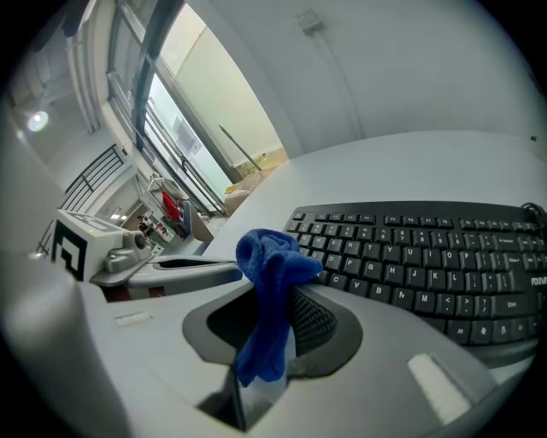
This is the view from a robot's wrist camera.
Between the spot at pixel (x=294, y=180) and the cloth at (x=267, y=257), the one that lies farther from the camera is the spot at pixel (x=294, y=180).
Straight-line distance, the cloth at (x=267, y=257) to the spot at pixel (x=261, y=135): 115.3 centimetres.
Measured in 3D, the distance from the spot at pixel (x=171, y=211) to the spot at pixel (x=372, y=261) is 305.8 centimetres.
The estimated distance from the spot at pixel (x=274, y=111) to the spot at pixel (x=226, y=277) is 67.4 centimetres.
The camera sees the spot at pixel (x=274, y=111) at a depth of 50.4 centimetres.
The z-distance from the camera to the spot at pixel (x=372, y=261) is 10.0 centimetres.
From the lens, the spot at pixel (x=261, y=135) is about 99.0 centimetres away.
From the look of it, the spot at pixel (x=171, y=211) is 220.6 centimetres from the camera.
